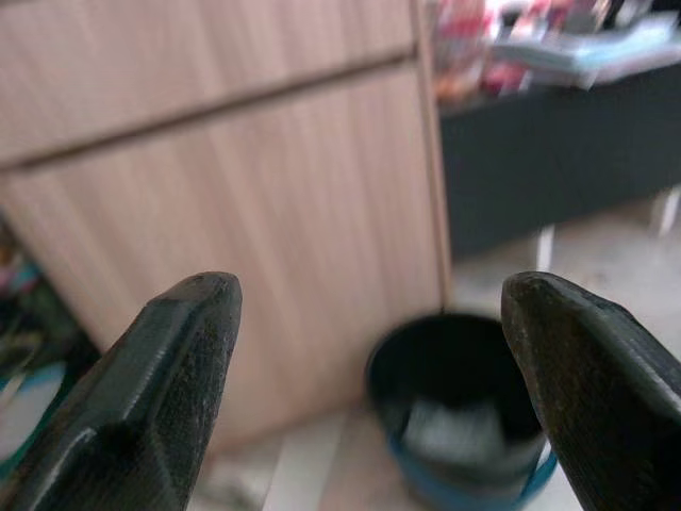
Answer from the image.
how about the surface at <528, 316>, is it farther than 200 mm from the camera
No

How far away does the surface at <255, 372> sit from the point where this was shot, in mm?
About 769 mm

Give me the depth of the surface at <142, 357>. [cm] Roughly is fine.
About 6 cm

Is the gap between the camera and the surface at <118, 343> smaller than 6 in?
Yes

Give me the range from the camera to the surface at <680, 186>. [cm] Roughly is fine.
About 98 cm

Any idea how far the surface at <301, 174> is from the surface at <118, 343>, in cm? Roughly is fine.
About 55 cm

